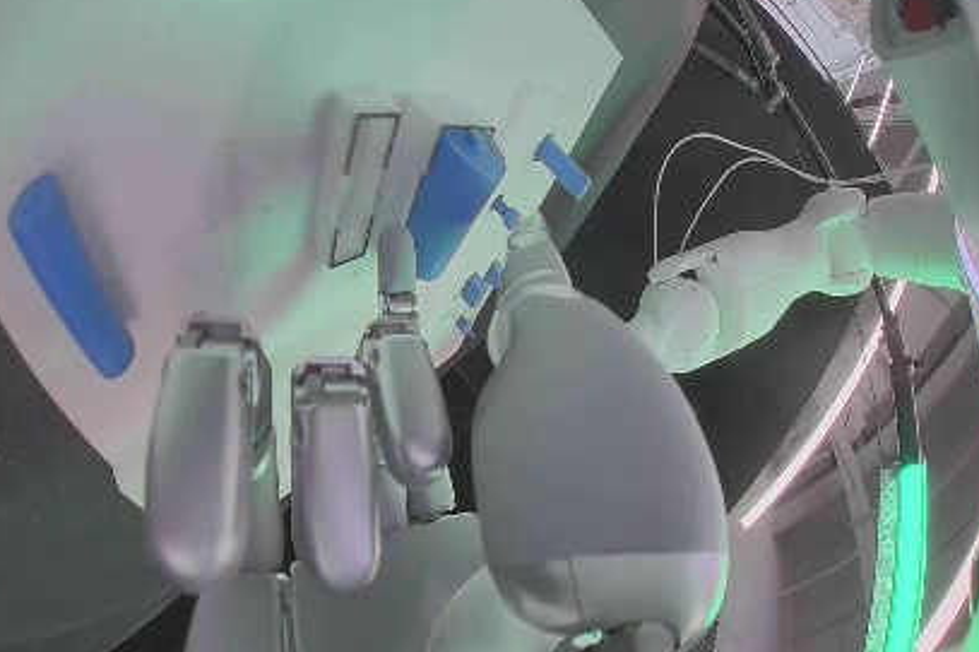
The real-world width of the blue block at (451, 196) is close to 2.5 centimeters.
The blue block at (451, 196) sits 12.5 centimeters from the camera.
